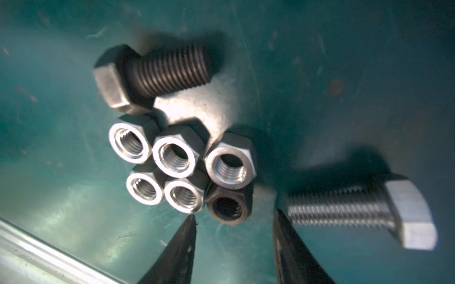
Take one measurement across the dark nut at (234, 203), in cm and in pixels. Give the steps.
Real span: about 2.5 cm
Opposite edges: (206, 203), (252, 204)
Apparent span = sqrt((252 - 206)^2 + (204 - 203)^2) = 46 px
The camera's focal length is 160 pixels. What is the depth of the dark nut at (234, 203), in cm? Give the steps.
Depth = focal length * real span / apparent span = 160 * 2.5 / 46 = 8.7 cm
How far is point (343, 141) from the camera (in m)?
0.07
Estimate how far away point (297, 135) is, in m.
0.07
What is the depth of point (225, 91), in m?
0.07
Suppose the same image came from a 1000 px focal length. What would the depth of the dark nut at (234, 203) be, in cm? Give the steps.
Depth = focal length * real span / apparent span = 1000 * 2.5 / 46 = 54.3 cm
